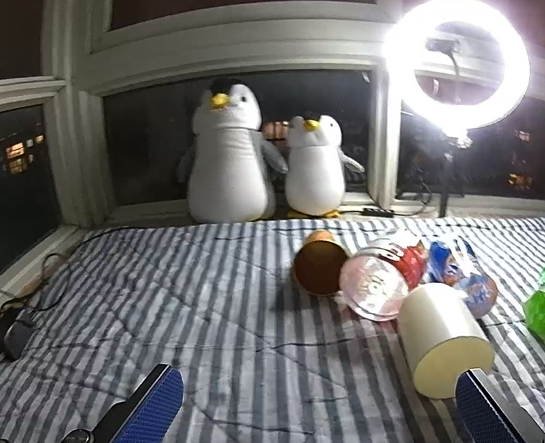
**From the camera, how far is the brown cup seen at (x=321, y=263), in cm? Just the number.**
39.6

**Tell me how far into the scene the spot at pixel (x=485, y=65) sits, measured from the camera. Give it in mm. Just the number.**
559

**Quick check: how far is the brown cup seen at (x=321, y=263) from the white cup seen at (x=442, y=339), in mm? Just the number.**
194

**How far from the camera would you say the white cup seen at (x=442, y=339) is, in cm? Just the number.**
22.0

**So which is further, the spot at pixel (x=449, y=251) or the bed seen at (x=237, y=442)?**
spot at pixel (x=449, y=251)

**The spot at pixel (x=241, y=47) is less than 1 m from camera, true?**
yes

